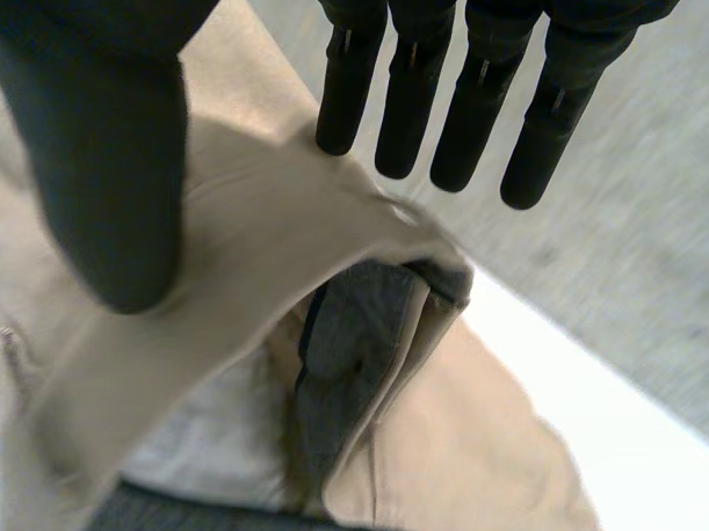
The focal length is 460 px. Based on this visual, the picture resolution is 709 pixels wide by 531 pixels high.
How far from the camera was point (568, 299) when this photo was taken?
0.65 metres

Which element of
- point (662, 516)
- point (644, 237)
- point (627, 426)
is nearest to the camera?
point (662, 516)

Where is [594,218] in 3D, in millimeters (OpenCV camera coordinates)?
(322, -63, 615)

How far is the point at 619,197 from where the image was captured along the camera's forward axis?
0.60 metres

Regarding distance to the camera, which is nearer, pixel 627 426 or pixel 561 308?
pixel 627 426

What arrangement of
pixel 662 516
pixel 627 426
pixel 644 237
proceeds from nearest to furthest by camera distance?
pixel 662 516 < pixel 627 426 < pixel 644 237

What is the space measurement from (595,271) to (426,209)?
0.834 ft

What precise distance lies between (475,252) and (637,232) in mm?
212

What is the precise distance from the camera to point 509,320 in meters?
0.56

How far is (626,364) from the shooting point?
2.061ft

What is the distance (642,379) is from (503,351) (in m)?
0.29

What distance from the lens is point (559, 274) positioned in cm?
64.6

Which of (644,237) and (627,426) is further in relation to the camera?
(644,237)

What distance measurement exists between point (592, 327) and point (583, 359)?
0.219 ft

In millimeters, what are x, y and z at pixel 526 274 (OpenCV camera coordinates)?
(249, 13, 666)

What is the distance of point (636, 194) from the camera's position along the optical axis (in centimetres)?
58.8

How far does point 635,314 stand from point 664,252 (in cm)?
9.0

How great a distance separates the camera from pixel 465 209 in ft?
2.26

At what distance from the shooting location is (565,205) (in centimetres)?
62.7

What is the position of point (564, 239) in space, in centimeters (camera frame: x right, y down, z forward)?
(29.1, -3.6, 63.5)

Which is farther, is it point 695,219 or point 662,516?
point 695,219

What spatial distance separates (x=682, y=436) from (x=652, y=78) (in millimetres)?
442

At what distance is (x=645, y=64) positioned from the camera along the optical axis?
1.840 feet
